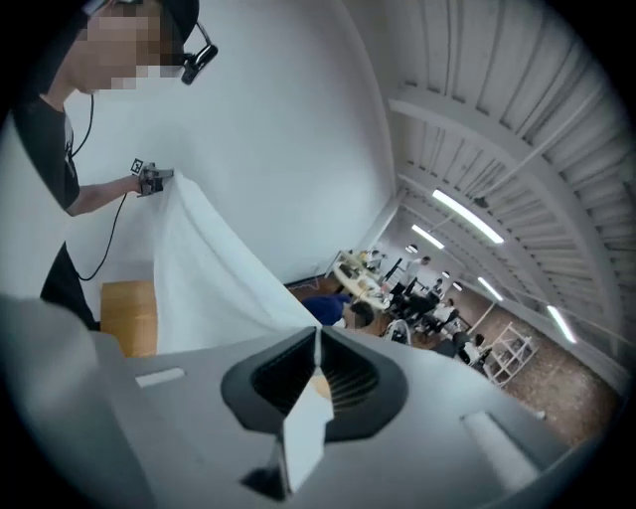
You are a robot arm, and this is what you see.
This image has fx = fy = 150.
(1) Which one's nearer, the spot at (189, 176) or the spot at (306, 186)?
Solution: The spot at (189, 176), I think.
(2) Which is nearer to us in this shot, the spot at (356, 119) or the spot at (439, 152)?
Solution: The spot at (356, 119), it seems.
(3) Depth to the spot at (252, 224), please.
Solution: Estimated at 118.0 cm.
